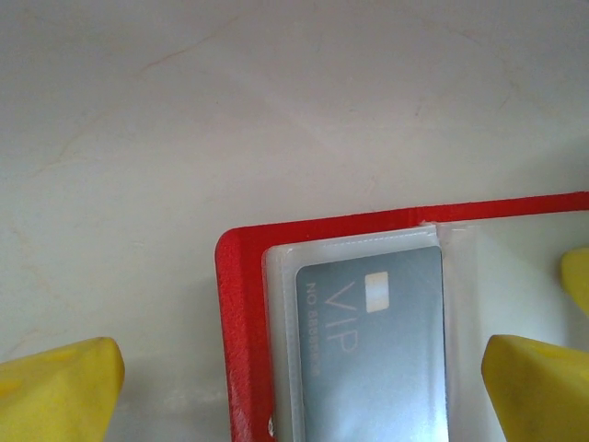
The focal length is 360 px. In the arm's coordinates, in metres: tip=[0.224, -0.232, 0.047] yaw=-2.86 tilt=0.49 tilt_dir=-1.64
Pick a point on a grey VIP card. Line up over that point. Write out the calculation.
Grey VIP card: at (373, 354)
Going straight down, the gripper lands at: (299, 352)
Offset right in the image ≈ 0.023 m
Offset up in the image ≈ -0.004 m
Image right, in the arm's axes = (cos(yaw), sin(yaw)) = (cos(-2.86), sin(-2.86)) = (-0.961, -0.278)
Image up, in the arm's axes = (-sin(yaw), cos(yaw)) = (0.278, -0.961)
Move = offset right × image right + offset up × image up = 0.023 × (-0.961, -0.278) + (-0.004) × (0.278, -0.961) = (-0.023, -0.003) m
Target = tip + move = (0.224, -0.232) + (-0.023, -0.003) = (0.201, -0.235) m
Distance to move = √((-0.023)² + (-0.003)²) = 0.023 m
Lined up before moving (within 0.02 m)? 0.023 ≥ 0.02, so no
